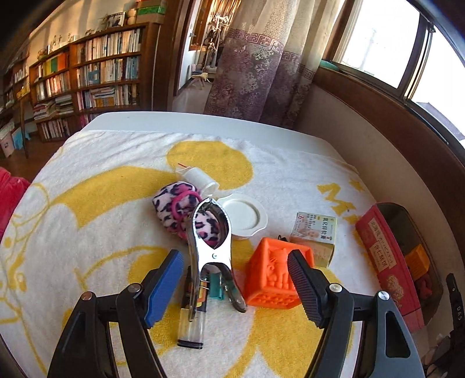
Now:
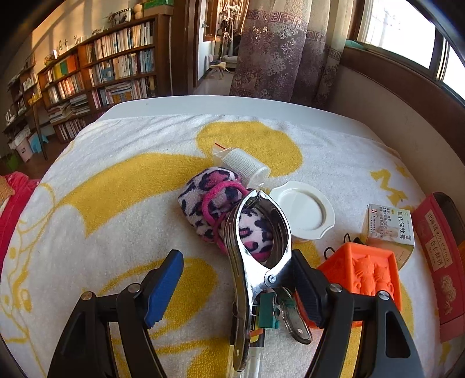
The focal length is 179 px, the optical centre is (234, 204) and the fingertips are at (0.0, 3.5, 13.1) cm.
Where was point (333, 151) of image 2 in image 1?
[284, 167]
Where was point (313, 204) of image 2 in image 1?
[250, 211]
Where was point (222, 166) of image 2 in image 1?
[183, 180]
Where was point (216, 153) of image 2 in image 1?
[178, 171]
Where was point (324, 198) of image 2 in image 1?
[260, 207]
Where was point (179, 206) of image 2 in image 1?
[152, 206]
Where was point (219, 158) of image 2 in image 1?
[180, 174]
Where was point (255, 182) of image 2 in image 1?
[205, 193]
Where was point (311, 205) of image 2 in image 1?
[249, 211]
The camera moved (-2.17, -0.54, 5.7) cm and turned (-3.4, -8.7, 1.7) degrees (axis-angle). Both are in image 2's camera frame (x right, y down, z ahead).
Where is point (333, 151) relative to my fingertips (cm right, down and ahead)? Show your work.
Match in image 1: (284, 167)
Lens distortion: too large to triangulate
Depth by eye ~ 26.0 cm
Right of the camera ~ 16.7 cm
Down from the camera ~ -9.1 cm
From the fingertips = (right, down, depth) - fingertips = (16.7, -9.1, 26.0) - (0.0, 3.5, 13.1) = (16.7, -12.6, 12.9) cm
Between the fingers? no
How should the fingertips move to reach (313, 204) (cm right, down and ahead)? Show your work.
Match in image 1: (250, 211)
Lens distortion: too large to triangulate
Depth by eye ~ 15.9 cm
Right of the camera ~ 7.5 cm
Down from the camera ~ 0.0 cm
From the fingertips = (right, down, depth) - fingertips = (7.5, 0.0, 15.9) - (0.0, 3.5, 13.1) = (7.5, -3.5, 2.8) cm
Between the fingers? no
